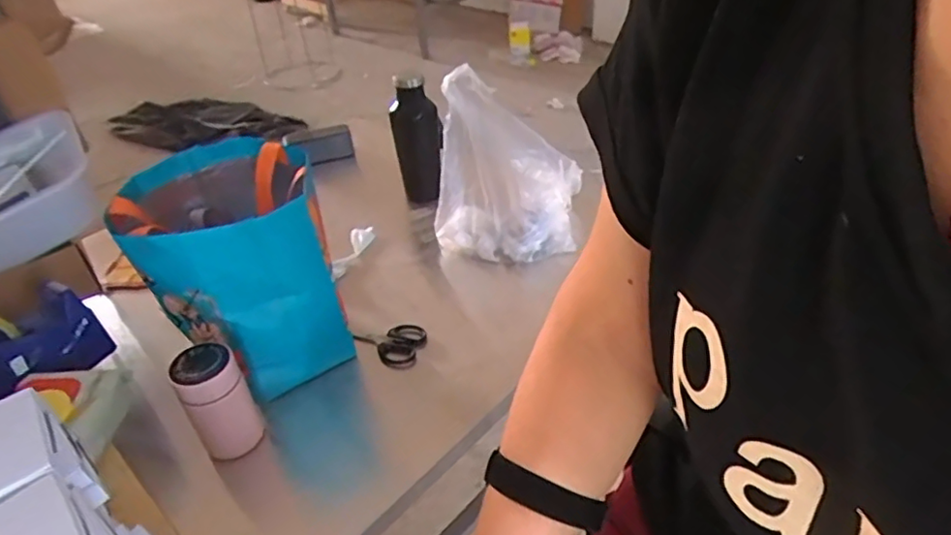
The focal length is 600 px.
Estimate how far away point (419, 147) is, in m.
0.986
